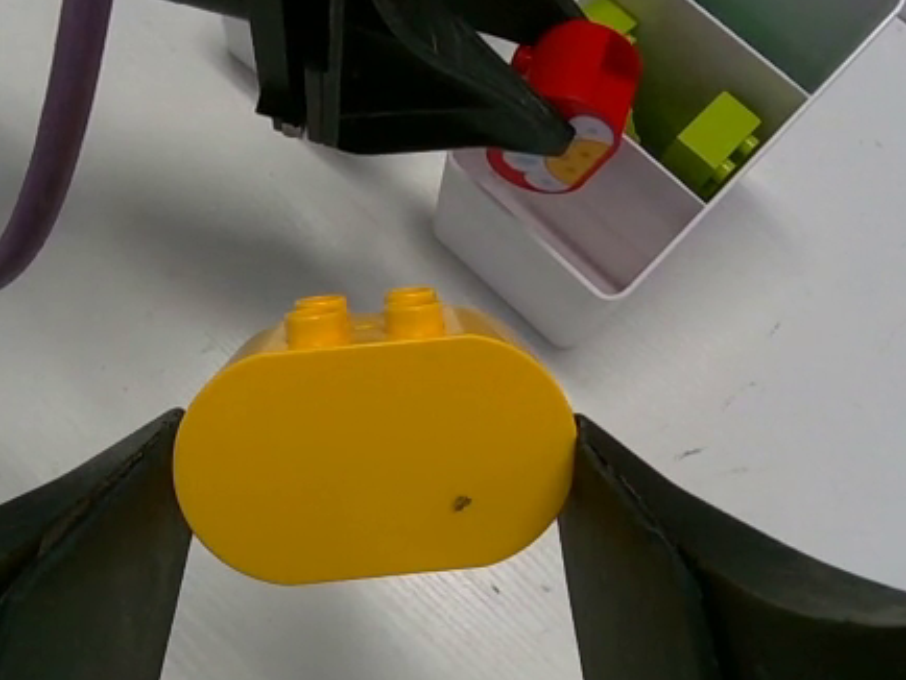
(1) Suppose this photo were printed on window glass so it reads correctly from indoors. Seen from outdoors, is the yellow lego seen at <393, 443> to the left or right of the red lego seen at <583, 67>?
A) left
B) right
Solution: B
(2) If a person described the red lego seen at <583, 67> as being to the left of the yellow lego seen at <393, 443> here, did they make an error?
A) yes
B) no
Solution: A
